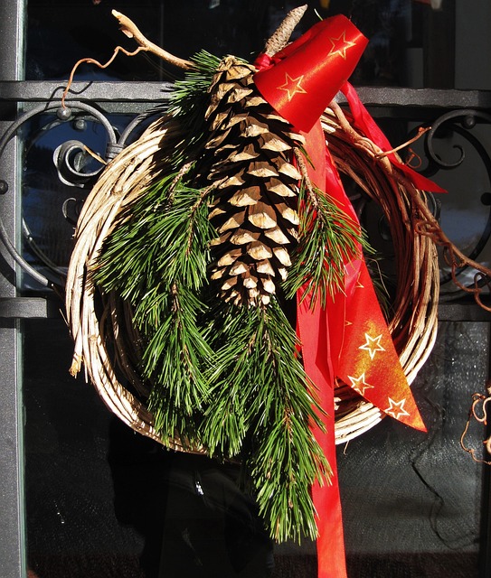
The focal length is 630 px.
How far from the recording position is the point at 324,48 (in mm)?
718

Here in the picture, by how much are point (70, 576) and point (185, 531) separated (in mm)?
225

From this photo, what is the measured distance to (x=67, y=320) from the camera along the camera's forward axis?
0.85 metres

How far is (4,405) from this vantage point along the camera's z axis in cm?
109

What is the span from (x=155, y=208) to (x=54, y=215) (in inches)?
15.5

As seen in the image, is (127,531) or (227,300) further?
(127,531)

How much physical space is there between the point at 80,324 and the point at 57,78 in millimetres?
478

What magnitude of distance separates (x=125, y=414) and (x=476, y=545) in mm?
702

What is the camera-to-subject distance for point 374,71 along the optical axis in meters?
1.08

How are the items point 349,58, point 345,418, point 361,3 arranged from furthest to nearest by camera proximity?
point 361,3
point 345,418
point 349,58

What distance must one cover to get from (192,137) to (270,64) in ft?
0.44

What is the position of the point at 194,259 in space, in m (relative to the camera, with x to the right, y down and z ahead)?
(-0.06, -0.03, 0.74)

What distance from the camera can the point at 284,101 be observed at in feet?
2.35

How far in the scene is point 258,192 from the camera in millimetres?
729

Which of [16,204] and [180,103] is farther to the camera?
[16,204]

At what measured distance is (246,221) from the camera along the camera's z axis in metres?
0.73

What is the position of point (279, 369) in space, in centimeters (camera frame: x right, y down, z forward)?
(4, 9, 74)

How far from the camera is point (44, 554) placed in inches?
44.4

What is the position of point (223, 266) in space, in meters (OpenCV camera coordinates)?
(-0.03, -0.03, 0.74)

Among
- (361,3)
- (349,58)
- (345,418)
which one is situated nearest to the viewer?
(349,58)

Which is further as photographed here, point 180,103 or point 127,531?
point 127,531

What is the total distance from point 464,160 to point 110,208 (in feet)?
2.04

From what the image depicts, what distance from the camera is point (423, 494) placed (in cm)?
113
